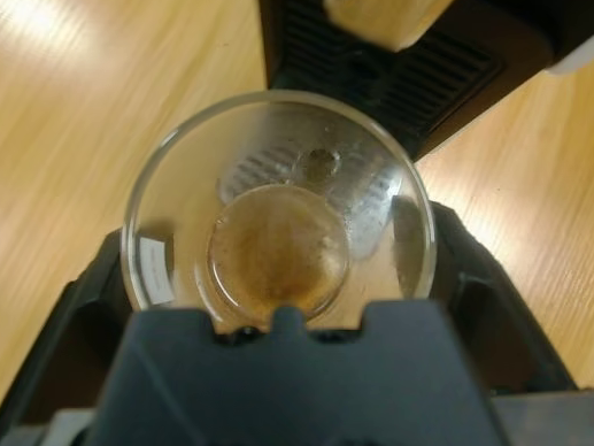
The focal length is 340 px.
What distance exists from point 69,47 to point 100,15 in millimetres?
28

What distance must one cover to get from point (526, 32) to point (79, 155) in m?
0.210

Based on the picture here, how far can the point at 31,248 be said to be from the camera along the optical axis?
0.600 ft

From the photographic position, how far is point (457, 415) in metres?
0.043

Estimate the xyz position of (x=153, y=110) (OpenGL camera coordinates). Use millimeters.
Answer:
(-85, 66, -200)

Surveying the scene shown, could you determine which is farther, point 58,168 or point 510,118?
point 510,118

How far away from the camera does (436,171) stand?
8.25 inches

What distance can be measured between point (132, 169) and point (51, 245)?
62 millimetres

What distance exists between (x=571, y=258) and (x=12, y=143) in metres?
0.335

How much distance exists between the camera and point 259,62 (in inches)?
8.28

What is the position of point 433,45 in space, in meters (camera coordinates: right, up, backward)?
(0.038, 0.050, -0.100)

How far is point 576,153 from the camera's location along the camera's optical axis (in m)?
0.219

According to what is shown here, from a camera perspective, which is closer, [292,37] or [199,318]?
[199,318]

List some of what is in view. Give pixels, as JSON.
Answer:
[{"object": "coffee", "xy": [277, 253]}, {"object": "clear glass", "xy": [279, 216]}]

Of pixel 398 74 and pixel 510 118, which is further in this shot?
pixel 510 118

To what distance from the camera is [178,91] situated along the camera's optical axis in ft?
0.667

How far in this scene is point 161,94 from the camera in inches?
7.96

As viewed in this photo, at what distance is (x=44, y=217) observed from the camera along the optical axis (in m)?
0.186
